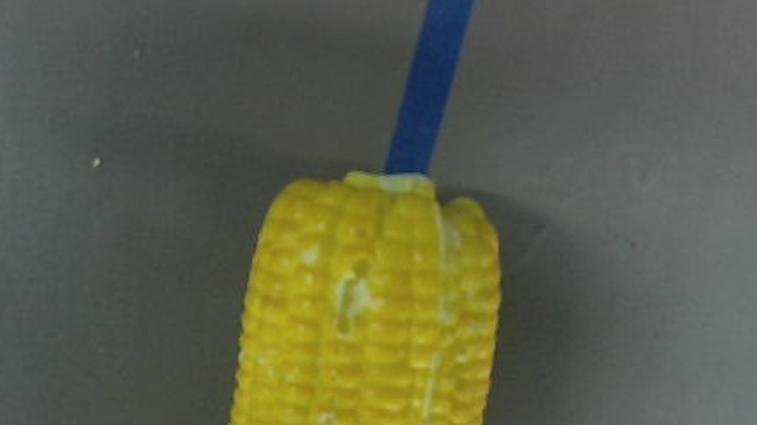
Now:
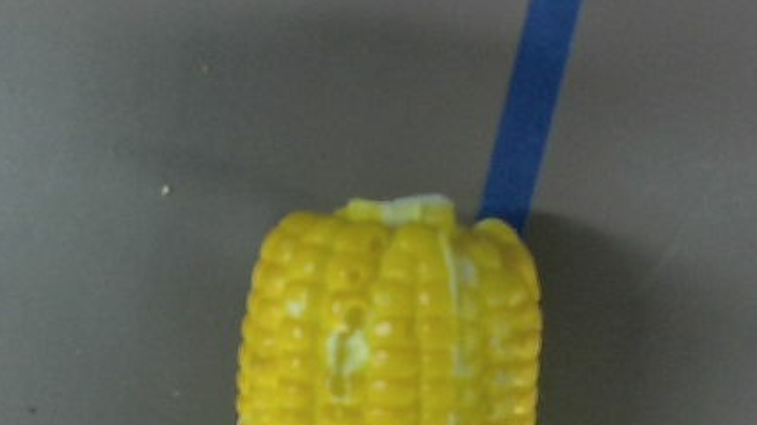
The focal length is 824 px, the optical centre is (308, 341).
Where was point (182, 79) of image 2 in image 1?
[115, 62]
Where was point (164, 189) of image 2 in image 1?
[95, 161]
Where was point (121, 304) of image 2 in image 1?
[52, 266]
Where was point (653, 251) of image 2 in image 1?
[526, 234]
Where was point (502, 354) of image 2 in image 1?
moved
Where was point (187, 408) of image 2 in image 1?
[111, 363]
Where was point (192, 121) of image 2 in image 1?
[123, 101]
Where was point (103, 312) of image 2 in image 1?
[35, 272]
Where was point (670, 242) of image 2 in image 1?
[542, 227]
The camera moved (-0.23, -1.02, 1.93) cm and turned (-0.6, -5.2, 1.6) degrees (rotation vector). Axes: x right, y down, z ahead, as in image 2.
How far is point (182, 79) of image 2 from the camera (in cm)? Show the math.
In image 1: (115, 62)
Lens distortion: small
Corrected for the turn = (115, 62) rotated by (0.6, 5.2, -1.6) degrees = (184, 62)
Parallax in y = 62 - 79 = -17 px
Pixels from centre = 62 - 341 = -279 px
Depth = (focal length × move down - pixels from centre × move ahead) / parallax = (824 × (-1.02) - (-279) × 1.93) / (-17) = (-840.48 - (-538.47)) / (-17) = -302.01 / (-17) = 17.8 cm
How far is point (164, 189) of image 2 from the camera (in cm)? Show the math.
In image 1: (95, 161)
Lens distortion: small
Corrected for the turn = (95, 161) rotated by (0.6, 5.2, -1.6) degrees = (168, 160)
Parallax in y = 160 - 189 = -29 px
Pixels from centre = 160 - 341 = -181 px
Depth = (focal length × move down - pixels from centre × move ahead) / parallax = (824 × (-1.02) - (-181) × 1.93) / (-29) = (-840.48 - (-349.33)) / (-29) = -491.15 / (-29) = 16.9 cm
